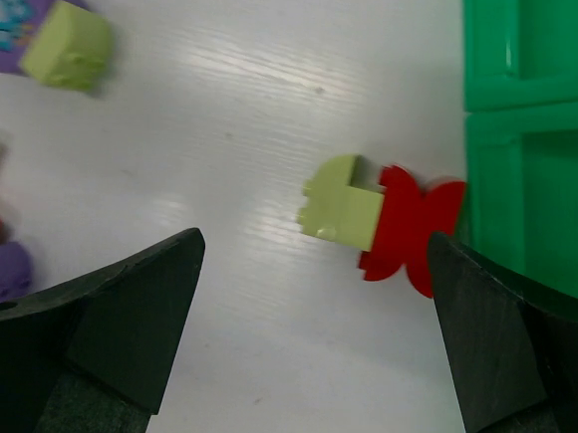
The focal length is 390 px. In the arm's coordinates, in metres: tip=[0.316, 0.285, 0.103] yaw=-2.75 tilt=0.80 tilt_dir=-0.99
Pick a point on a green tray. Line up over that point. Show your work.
Green tray: pixel (552, 19)
Spot straight below the gripper: (339, 217)
Offset right in the picture ≈ 0.107 m
Offset up in the picture ≈ 0.103 m
Picture right, in the arm's axes = (cos(yaw), sin(yaw)) = (cos(-2.75), sin(-2.75)) = (-0.924, -0.382)
Picture up, in the arm's axes = (-sin(yaw), cos(yaw)) = (0.382, -0.924)
Move = offset right · picture right + offset up · picture up = 0.107 · (-0.924, -0.382) + 0.103 · (0.382, -0.924) = (-0.060, -0.136) m
New position = tip + move = (0.316, 0.285) + (-0.060, -0.136) = (0.256, 0.149) m
Length of the move = √((-0.060)² + (-0.136)²) = 0.149 m
Lined up to begin with (within 0.02 m)? 0.149 ≥ 0.02, so no
